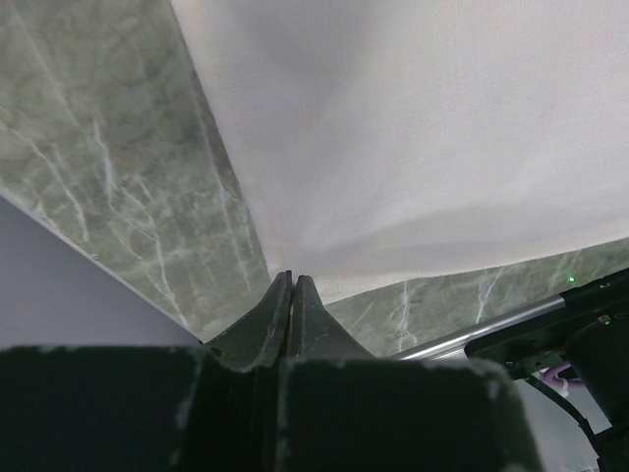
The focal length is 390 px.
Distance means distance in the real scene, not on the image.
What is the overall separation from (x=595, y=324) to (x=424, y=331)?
0.123 meters

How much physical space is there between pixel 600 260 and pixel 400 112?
19.3 cm

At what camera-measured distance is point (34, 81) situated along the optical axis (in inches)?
5.72

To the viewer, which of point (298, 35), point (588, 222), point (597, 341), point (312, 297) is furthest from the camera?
point (597, 341)

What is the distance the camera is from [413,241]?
0.213 metres

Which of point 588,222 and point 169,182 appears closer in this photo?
point 169,182

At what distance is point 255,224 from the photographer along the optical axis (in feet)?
0.657

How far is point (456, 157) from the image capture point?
0.604 feet

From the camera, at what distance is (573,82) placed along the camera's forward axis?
0.167 m

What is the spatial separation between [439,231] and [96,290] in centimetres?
20.2

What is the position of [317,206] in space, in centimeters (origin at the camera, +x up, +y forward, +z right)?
(1.6, 19.1, 0.2)

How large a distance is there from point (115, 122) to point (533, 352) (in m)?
0.330

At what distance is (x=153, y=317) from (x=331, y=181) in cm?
15.5

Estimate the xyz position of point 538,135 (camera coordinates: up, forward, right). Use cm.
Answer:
(4.9, 18.2, 10.7)

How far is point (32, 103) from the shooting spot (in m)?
0.151

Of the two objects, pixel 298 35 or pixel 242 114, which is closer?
pixel 298 35

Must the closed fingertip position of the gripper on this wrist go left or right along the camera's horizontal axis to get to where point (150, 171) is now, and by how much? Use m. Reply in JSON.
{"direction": "left", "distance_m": 0.069}

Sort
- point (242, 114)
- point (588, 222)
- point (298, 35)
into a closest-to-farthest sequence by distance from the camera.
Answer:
point (298, 35)
point (242, 114)
point (588, 222)

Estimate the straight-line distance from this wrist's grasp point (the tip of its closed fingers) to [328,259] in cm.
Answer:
6.1

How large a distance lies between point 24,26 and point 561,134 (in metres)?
0.227

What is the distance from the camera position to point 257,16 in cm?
13.7

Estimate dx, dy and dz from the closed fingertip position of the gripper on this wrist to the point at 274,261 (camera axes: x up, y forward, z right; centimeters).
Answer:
(0.5, 6.3, -1.5)

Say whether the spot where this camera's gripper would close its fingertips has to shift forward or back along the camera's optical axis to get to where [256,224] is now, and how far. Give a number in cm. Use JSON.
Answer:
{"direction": "forward", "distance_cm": 5.0}

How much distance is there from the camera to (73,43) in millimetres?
139

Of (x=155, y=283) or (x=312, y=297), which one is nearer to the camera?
(x=312, y=297)

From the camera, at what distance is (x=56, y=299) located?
0.222 metres

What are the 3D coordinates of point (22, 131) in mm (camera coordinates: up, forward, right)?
(44, 157, -120)
